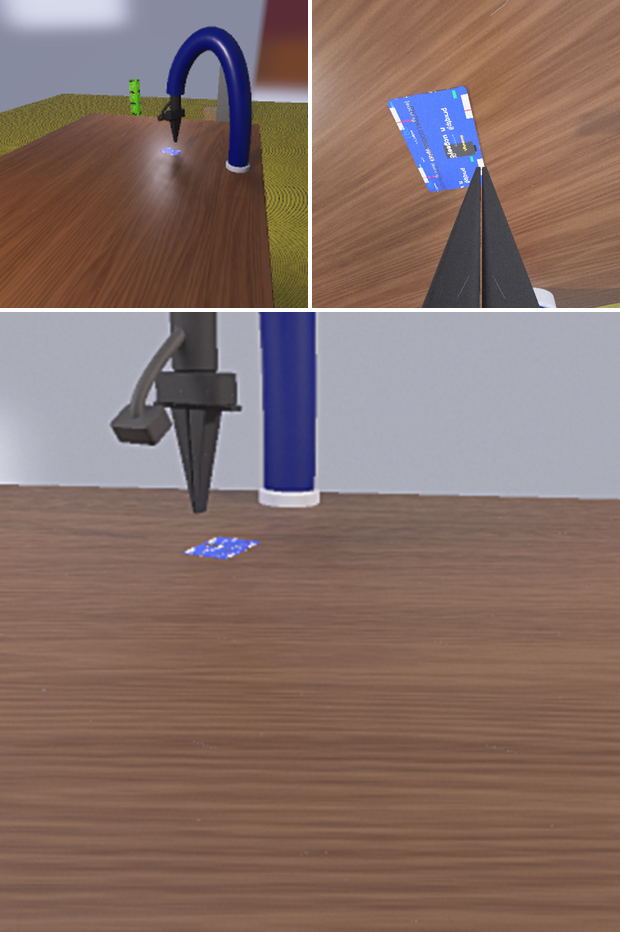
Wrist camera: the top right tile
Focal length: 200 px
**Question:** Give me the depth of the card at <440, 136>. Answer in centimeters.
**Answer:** Roughly 14.7 cm.

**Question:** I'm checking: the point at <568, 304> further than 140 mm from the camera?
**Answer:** Yes.

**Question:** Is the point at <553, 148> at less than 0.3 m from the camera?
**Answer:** Yes.

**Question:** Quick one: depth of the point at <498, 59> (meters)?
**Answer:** Roughly 0.114 m from the viewpoint.

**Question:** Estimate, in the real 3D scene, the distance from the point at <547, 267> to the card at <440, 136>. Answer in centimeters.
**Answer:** The distance is about 22.8 cm.

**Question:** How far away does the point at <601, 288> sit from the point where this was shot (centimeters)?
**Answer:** Estimated at 27.2 cm.

